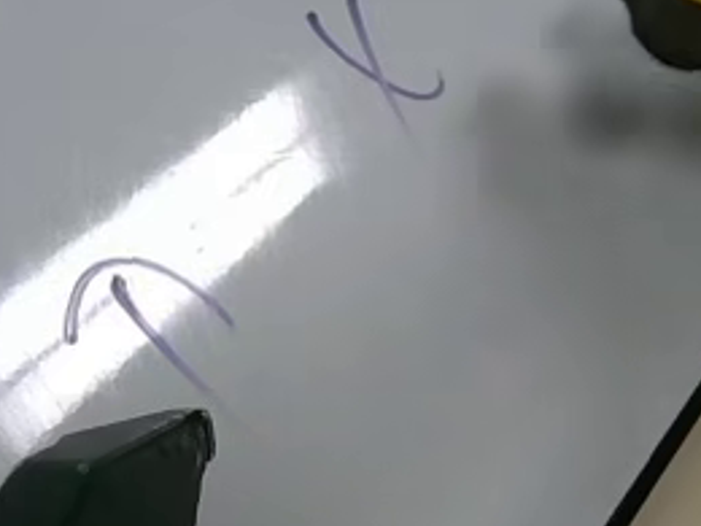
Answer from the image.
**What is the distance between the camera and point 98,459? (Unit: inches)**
Approx. 3.2in.

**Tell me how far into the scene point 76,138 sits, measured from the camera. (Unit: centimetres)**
Approx. 19.8cm.

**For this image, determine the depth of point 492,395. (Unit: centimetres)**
Approx. 21.5cm.

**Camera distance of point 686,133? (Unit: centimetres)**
Approx. 27.5cm.

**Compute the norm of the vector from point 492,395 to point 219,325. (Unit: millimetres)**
Approx. 58mm.

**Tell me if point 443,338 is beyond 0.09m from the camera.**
Yes.

